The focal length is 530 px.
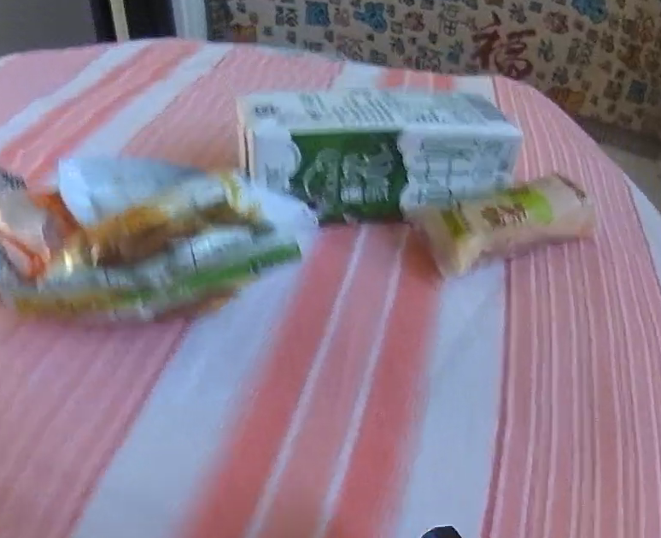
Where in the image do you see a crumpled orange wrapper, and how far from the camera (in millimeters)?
(2, 219), 157 millimeters

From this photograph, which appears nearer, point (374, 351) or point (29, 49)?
point (374, 351)

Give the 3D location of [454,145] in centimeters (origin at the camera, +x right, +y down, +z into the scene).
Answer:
(5.1, -5.0, 20.3)

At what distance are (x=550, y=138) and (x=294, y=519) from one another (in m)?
0.269

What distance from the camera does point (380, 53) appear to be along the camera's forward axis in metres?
0.913

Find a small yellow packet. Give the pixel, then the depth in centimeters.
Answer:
[505,223], 19.7 centimeters

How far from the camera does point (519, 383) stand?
0.164 meters

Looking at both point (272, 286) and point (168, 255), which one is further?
point (272, 286)

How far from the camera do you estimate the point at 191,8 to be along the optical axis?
2.826 ft

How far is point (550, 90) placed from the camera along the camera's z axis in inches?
35.06

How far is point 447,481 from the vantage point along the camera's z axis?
136 mm

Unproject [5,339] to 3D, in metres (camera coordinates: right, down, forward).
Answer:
(-0.111, 0.021, 0.154)

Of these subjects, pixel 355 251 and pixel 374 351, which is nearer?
pixel 374 351

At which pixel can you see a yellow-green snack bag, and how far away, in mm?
[155, 236], 132 mm

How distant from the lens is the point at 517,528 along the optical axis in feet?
0.413

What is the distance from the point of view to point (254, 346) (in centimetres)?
16.4

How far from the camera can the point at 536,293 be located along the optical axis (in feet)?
0.646

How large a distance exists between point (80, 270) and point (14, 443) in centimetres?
5.6

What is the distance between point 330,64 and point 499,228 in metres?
0.206

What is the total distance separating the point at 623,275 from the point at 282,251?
0.521ft
